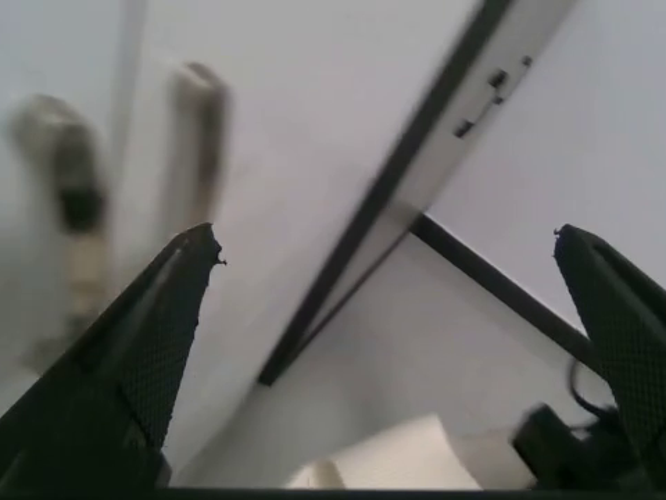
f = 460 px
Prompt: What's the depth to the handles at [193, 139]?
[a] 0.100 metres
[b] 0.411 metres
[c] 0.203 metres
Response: c

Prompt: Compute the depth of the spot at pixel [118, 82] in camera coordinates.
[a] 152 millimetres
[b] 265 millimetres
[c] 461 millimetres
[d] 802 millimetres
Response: a

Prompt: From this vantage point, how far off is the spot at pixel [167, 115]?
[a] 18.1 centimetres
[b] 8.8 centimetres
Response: a

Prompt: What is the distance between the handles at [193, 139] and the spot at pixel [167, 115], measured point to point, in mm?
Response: 23 millimetres

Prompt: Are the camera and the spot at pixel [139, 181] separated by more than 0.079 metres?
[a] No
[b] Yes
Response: b

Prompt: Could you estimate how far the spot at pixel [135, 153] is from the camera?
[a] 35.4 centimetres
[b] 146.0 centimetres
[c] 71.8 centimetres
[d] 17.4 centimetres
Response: d

